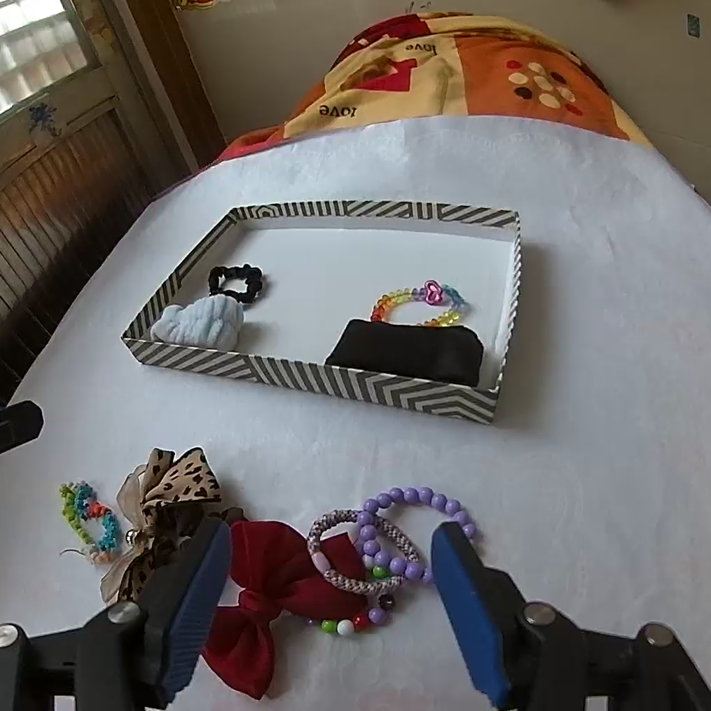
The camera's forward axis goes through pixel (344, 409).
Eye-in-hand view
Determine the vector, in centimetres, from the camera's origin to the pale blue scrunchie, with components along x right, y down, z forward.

(-10.4, -7.7, 34.5)

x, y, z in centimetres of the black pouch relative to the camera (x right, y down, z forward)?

(5.6, -4.1, 28.4)

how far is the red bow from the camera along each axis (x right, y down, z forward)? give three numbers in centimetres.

(-3.1, 10.2, 21.5)

